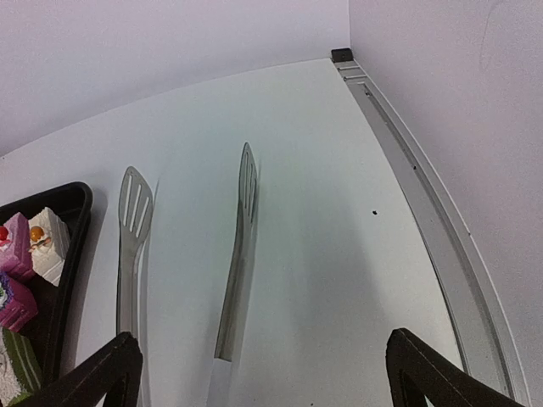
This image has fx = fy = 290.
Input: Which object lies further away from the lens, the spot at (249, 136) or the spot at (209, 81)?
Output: spot at (209, 81)
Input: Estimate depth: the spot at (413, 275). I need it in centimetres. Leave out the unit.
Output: 16.2
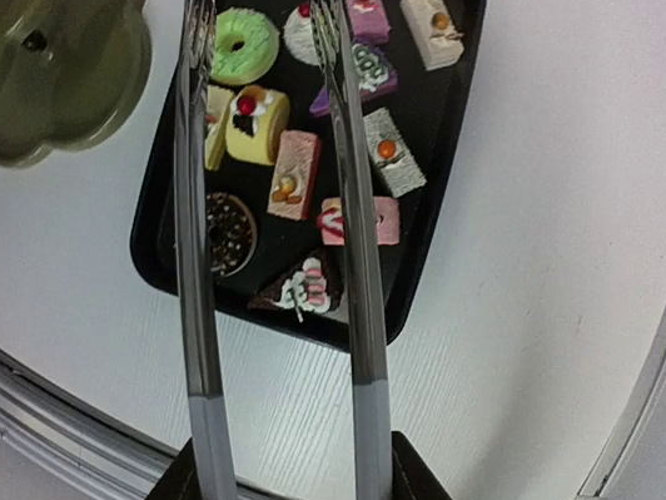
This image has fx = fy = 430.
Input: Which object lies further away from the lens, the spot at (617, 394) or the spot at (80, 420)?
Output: spot at (80, 420)
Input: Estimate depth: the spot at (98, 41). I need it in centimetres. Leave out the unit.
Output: 35.5
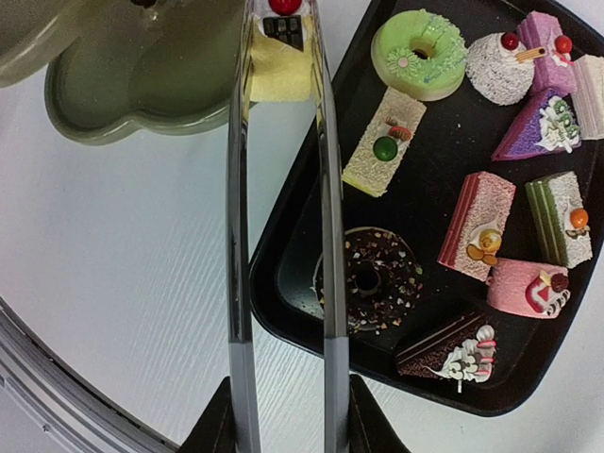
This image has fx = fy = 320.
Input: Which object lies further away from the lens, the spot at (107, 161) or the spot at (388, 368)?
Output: spot at (107, 161)
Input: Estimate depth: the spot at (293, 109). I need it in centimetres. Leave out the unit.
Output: 22.4
